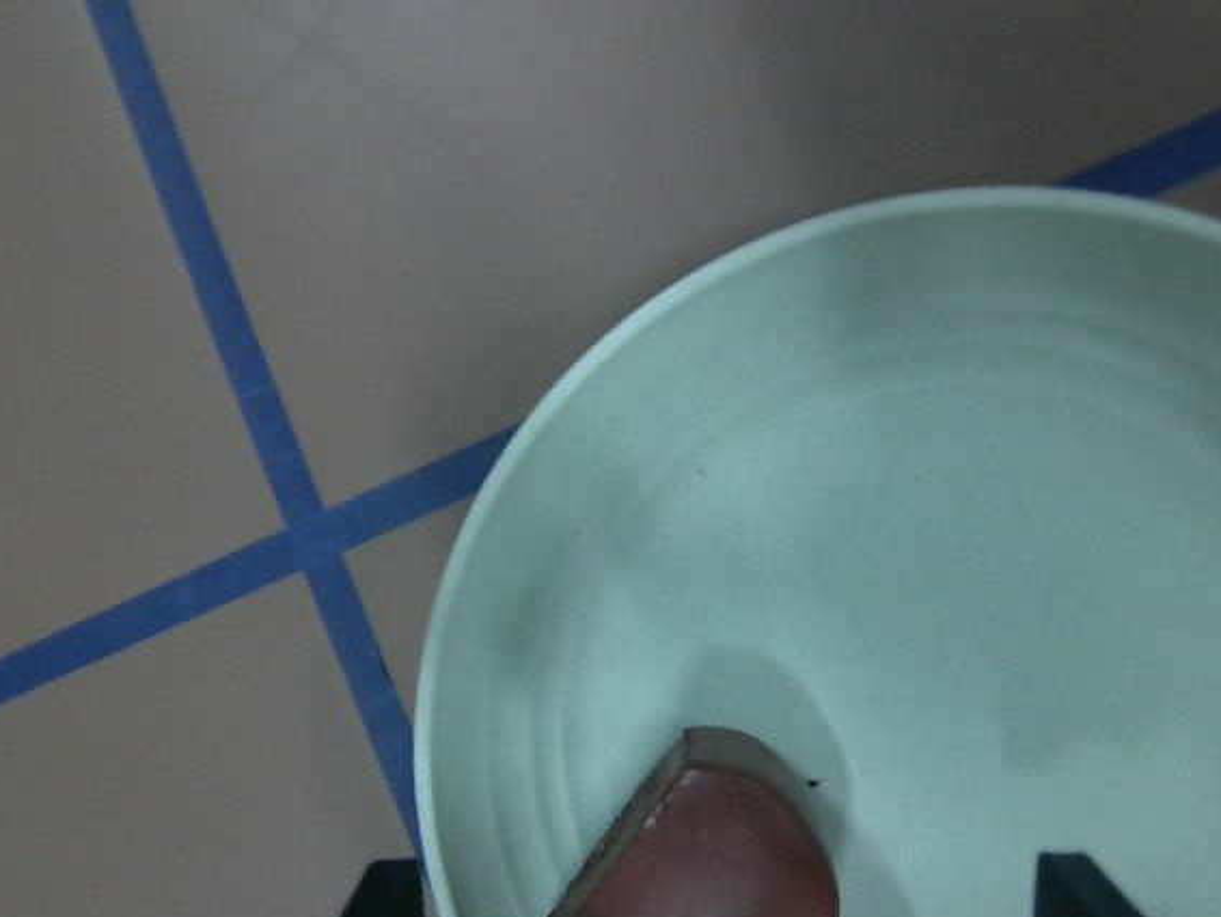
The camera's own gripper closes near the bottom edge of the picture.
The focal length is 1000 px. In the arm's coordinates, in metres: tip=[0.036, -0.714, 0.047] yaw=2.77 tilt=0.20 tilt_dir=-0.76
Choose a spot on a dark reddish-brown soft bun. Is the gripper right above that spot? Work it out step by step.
Dark reddish-brown soft bun: at (693, 905)
Spot straight below the gripper: (724, 868)
Error right in the image ≈ -0.005 m
Error up in the image ≈ -0.006 m
Image right, in the arm's axes = (cos(yaw), sin(yaw)) = (cos(2.77), sin(2.77)) = (-0.932, 0.363)
Image up, in the arm's axes = (-sin(yaw), cos(yaw)) = (-0.363, -0.932)
Move = error right × image right + error up × image up = -0.005 × (-0.932, 0.363) + (-0.006) × (-0.363, -0.932) = (0.007, 0.004) m
Target = tip + move = (0.036, -0.714) + (0.007, 0.004) = (0.043, -0.710) m
Distance to move = √(0.007² + 0.004²) = 0.008 m
Lined up (within 0.02 m)? 0.008 < 0.02, so yes
